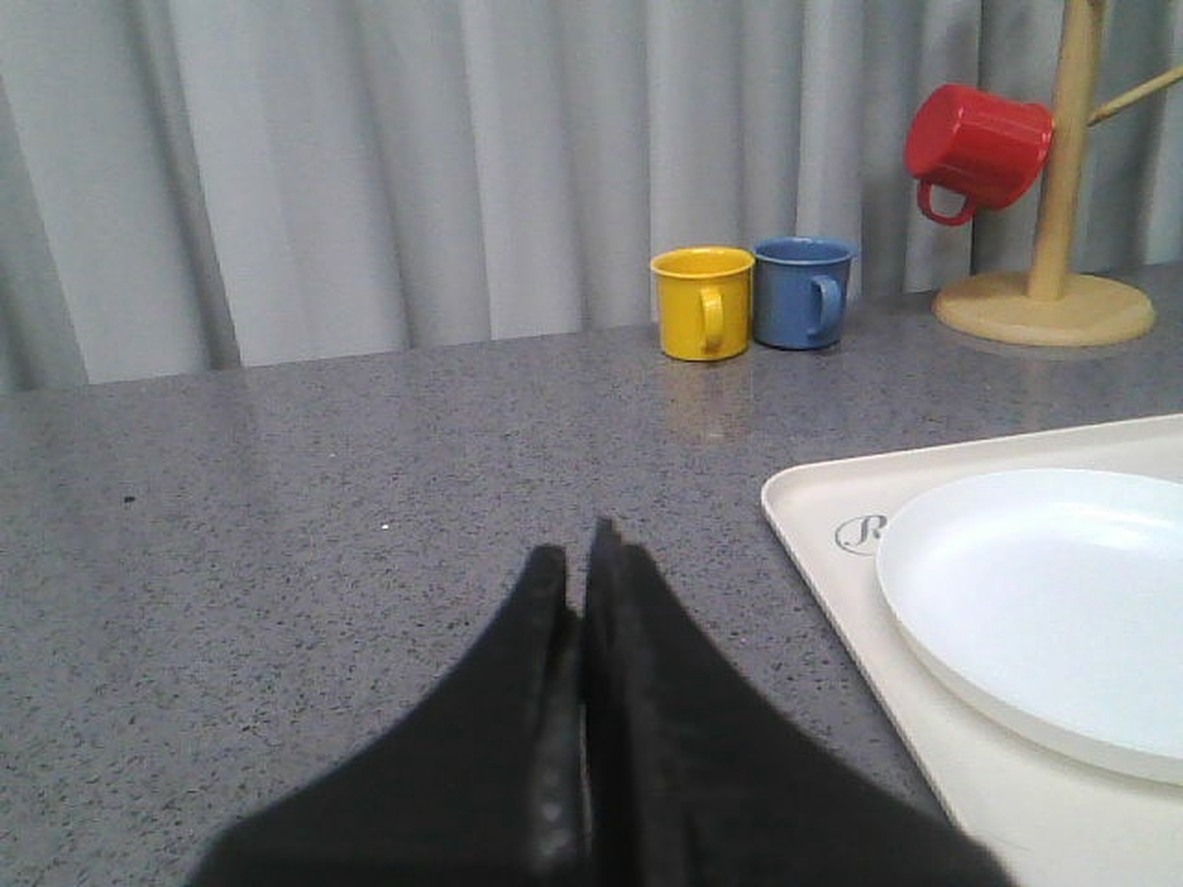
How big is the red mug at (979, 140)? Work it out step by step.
Physical size ≈ 9.2 cm
Edge pixels: (957, 225), (991, 94)
Size in the image = √((991 - 957)² + (225 - 94)²) = 135 px
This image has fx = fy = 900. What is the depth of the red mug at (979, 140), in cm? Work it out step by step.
Distance from the camera = focal length × physical size / size in the image = 900 × 9.2 / 135 = 61.3 cm
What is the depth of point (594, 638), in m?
0.11
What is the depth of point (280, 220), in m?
0.68
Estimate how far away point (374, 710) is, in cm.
35.3
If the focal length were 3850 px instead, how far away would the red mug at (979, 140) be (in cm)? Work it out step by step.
Distance from the camera = focal length × physical size / size in the image = 3850 × 9.2 / 135 = 262.4 cm
